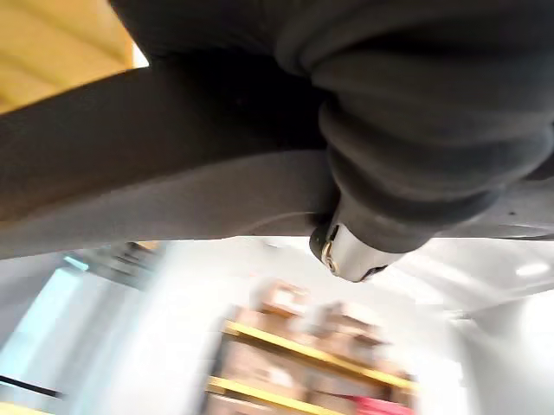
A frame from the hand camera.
The distance between the lens and the point at (511, 59) is 4.3 cm.
From where the picture was taken, the point at (520, 190) is about 8.6 cm away.
From the lens, the point at (158, 207) is about 8.1 cm away.
Seen from the camera, the point at (298, 215) lies at a depth of 10.7 cm.
The point at (109, 237) lies at roughly 8.9 cm from the camera.
In camera coordinates, the point at (24, 139) has a depth of 7.2 cm.
The image puts the point at (269, 28) at a depth of 5.3 cm.
